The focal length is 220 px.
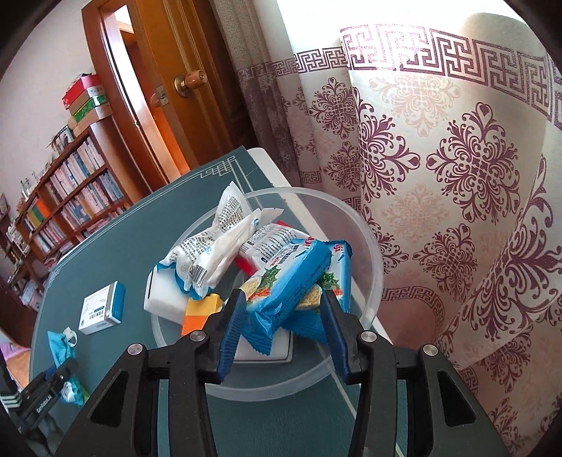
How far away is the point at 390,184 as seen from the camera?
8.69 inches

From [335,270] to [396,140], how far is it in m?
0.146

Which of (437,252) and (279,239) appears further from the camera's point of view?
(437,252)

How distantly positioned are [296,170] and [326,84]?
45.7 centimetres

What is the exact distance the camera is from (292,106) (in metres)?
0.574

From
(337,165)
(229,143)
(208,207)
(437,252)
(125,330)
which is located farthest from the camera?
(229,143)

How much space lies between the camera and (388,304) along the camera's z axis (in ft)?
1.299

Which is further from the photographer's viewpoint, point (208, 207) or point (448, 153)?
point (208, 207)

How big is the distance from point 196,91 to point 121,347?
65.5 centimetres

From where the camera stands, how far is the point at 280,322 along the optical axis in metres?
0.127

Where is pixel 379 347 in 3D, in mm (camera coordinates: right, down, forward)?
(36, 40, 67)

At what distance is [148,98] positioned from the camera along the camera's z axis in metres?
1.089

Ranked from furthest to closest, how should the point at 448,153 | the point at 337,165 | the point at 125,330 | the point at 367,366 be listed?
1. the point at 337,165
2. the point at 125,330
3. the point at 448,153
4. the point at 367,366

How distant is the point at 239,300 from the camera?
0.105 metres

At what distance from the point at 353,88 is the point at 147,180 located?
1428 millimetres

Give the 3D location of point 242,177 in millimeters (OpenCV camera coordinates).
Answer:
(-71, -108, 373)

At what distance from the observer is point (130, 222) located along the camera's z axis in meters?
0.395

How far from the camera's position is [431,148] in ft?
0.552

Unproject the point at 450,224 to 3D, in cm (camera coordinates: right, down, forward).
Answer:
(22.8, -1.9, 22.5)

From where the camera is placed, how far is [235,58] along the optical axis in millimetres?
560

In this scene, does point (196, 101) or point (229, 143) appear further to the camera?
point (229, 143)

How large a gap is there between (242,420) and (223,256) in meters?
0.148

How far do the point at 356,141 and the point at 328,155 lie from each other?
0.078 metres
